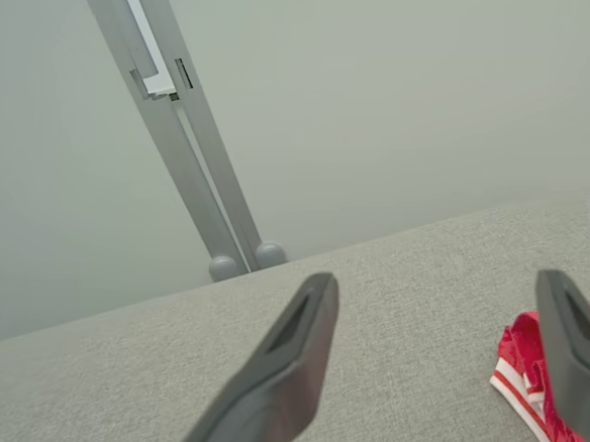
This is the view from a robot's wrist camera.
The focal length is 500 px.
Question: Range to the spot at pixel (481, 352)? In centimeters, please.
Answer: Approximately 28.0 centimeters

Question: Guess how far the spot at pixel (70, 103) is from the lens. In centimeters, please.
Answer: Approximately 66.1 centimeters

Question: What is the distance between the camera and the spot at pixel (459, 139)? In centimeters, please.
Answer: Approximately 67.5 centimeters

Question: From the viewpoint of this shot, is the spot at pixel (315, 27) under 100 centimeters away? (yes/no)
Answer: Yes

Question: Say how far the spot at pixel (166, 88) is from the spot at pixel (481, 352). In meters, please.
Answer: Approximately 0.514 meters

